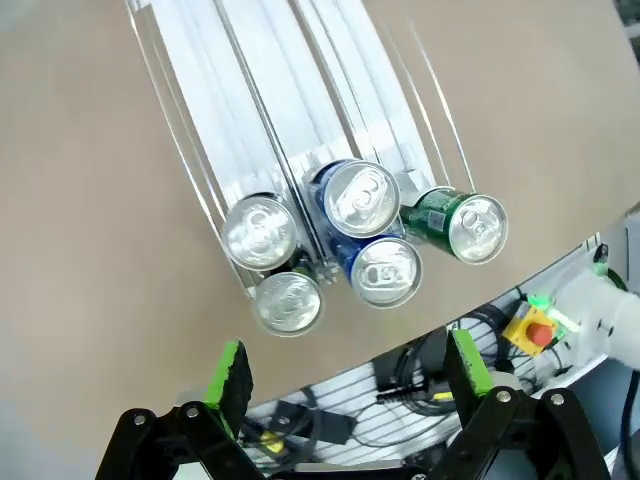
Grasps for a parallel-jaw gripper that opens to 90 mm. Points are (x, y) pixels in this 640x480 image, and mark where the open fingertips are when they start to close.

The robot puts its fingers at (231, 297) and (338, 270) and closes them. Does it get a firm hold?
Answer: No

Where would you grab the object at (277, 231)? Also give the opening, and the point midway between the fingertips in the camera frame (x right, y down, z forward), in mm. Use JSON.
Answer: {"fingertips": [[240, 274], [313, 245]], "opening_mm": 62, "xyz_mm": [-34, 12, 283]}

